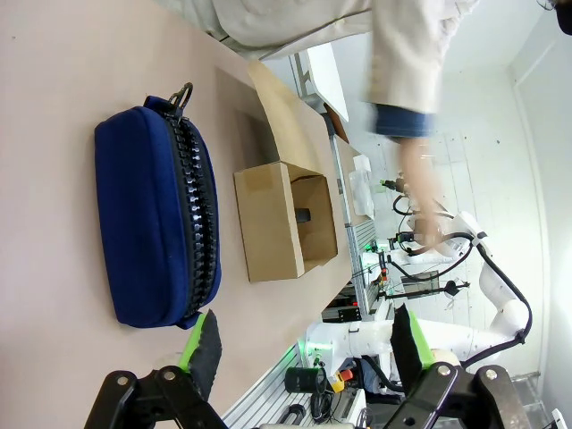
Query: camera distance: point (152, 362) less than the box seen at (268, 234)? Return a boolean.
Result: True
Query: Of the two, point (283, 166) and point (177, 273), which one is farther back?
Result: Of point (283, 166) and point (177, 273), the one sitting further away is point (283, 166).
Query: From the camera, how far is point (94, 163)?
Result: Seen from the camera, point (94, 163) lies at a depth of 0.279 metres.
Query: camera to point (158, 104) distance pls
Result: The distance between the lens and point (158, 104) is 0.281 metres.
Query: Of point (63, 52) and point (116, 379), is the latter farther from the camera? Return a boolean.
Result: False
